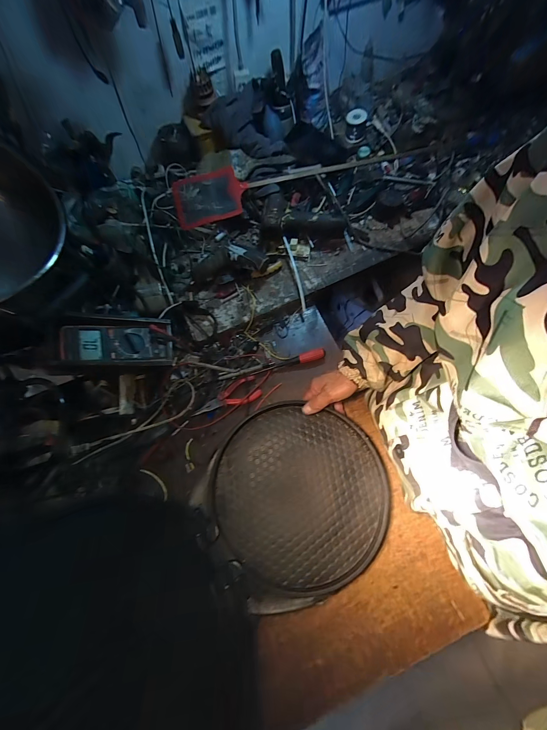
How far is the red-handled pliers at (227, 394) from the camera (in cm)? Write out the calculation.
Edge pixels: (193, 414), (261, 393)
Physical size across the line of sight ≈ 14.2 cm
Size in pixels = √((261 - 193)² + (414 - 393)²) = 71 px
Focal length ≈ 280 px
Depth = focal length · physical size / size in pixels = 280 · 14.2 / 71 = 56.0 cm
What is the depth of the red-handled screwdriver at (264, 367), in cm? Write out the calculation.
Edge pixels: (218, 379), (325, 353)
Physical size across the line of sight ≈ 22.9 cm
Size in pixels = √((325 - 218)² + (379 - 353)²) = 110 px
Depth = focal length · physical size / size in pixels = 280 · 22.9 / 110 = 58.3 cm
